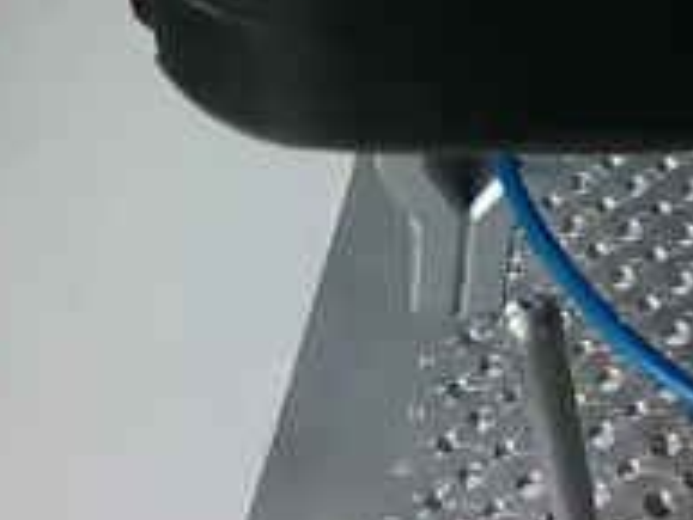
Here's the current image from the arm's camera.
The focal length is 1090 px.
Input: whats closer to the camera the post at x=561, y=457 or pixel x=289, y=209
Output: In the comparison between the post at x=561, y=457 and pixel x=289, y=209, the closer to the camera is the post at x=561, y=457.
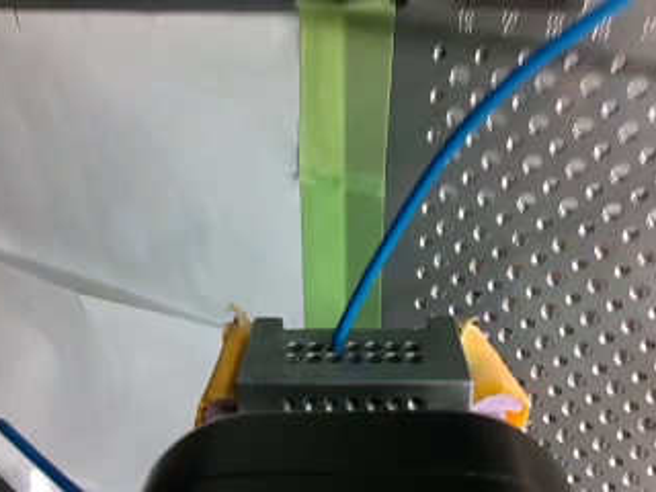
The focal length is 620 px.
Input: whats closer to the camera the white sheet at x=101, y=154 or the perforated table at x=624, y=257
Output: In the comparison between the white sheet at x=101, y=154 and the perforated table at x=624, y=257, the closer to the camera is the perforated table.
